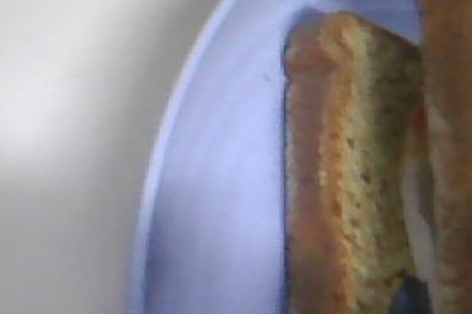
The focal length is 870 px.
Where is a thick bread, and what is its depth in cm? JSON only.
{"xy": [355, 73], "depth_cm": 20.1}
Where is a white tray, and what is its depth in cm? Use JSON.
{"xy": [36, 20], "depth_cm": 18.7}
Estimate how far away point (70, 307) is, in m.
0.187
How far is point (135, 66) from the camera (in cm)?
20.1
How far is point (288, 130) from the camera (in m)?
0.205
